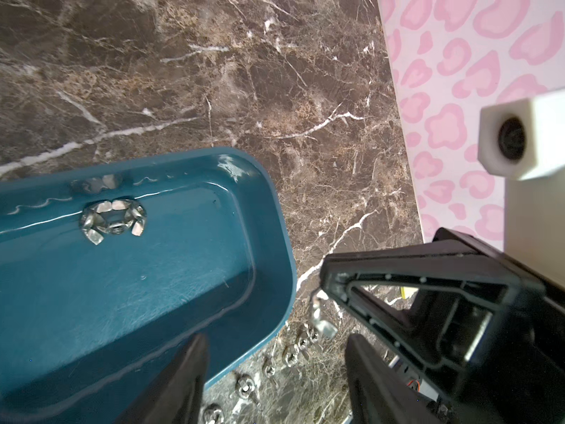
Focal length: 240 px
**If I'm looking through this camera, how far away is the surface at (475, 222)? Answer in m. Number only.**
0.53

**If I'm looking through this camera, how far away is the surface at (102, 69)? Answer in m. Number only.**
0.20

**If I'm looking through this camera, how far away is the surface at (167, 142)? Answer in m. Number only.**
0.23

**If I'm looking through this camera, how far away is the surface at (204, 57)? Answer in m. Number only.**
0.26

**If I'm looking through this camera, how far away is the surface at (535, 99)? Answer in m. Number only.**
0.09

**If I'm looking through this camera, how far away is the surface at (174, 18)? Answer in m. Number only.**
0.24

